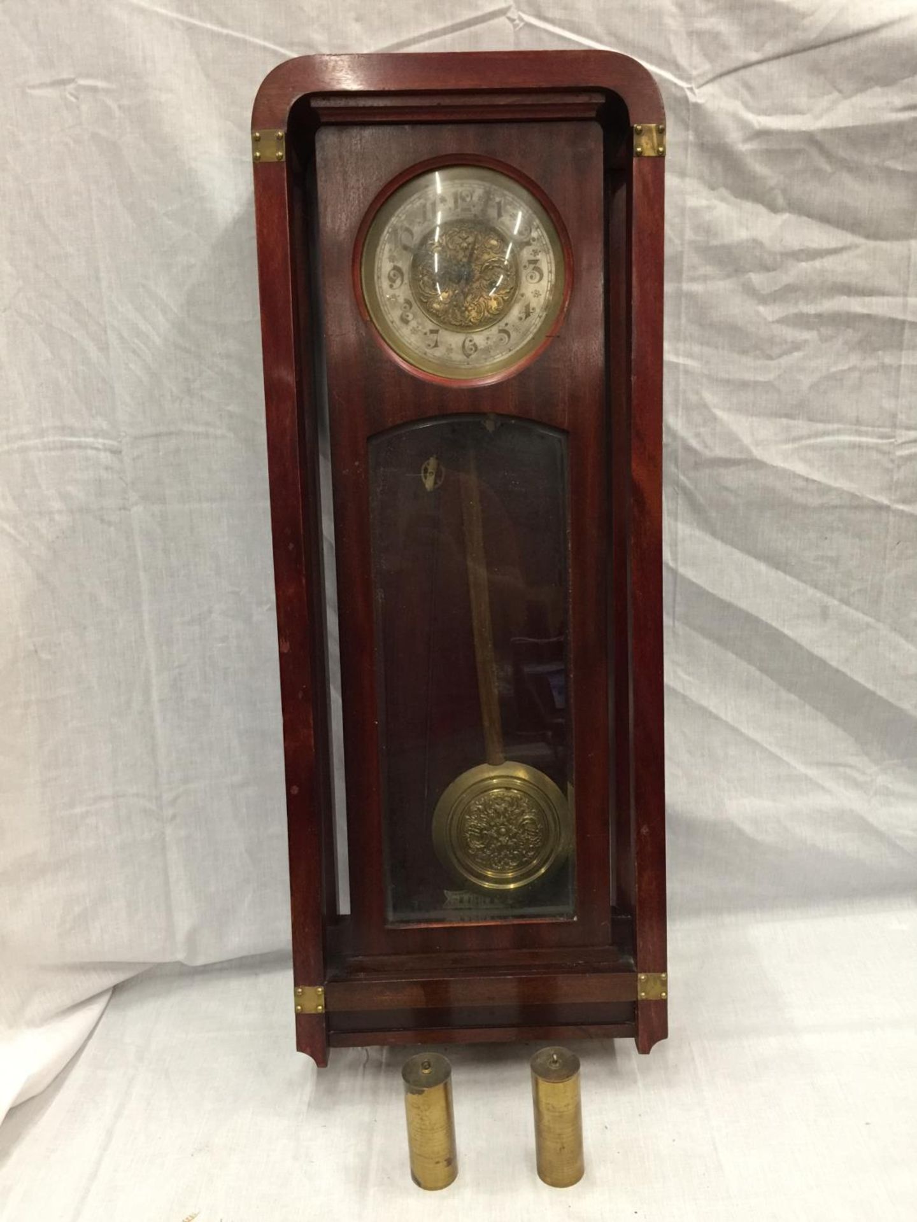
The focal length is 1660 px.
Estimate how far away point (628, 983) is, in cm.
154.1
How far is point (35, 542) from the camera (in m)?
1.669
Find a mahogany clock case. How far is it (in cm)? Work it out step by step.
Location: (531, 506)
Edges: (458, 59), (479, 1034)
Apparent size = √((479 - 458)² + (1034 - 59)²) = 975 px
Actual size ≈ 89.4 cm
Distance from the camera = focal length · actual size / apparent size = 1660 · 89.4 / 975 = 152.2 cm
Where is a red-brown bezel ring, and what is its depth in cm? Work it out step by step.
Location: (544, 204)
Edges: (456, 153), (471, 385)
Apparent size = √((471 - 456)² + (385 - 153)²) = 232 px
Actual size ≈ 20.6 cm
Distance from the camera = focal length · actual size / apparent size = 1660 · 20.6 / 232 = 147.4 cm
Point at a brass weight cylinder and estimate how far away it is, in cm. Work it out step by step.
Location: (558, 1117)
Edges: (554, 1049), (561, 1187)
Apparent size = √((561 - 554)² + (1187 - 1049)²) = 138 px
Actual size ≈ 12.0 cm
Distance from the camera = focal length · actual size / apparent size = 1660 · 12.0 / 138 = 144.3 cm
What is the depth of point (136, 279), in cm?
164.0
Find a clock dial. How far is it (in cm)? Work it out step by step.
Location: (462, 273)
Edges: (433, 170), (494, 373)
Apparent size = √((494 - 433)² + (373 - 170)²) = 212 px
Actual size ≈ 18.9 cm
Distance from the camera = focal length · actual size / apparent size = 1660 · 18.9 / 212 = 148.0 cm
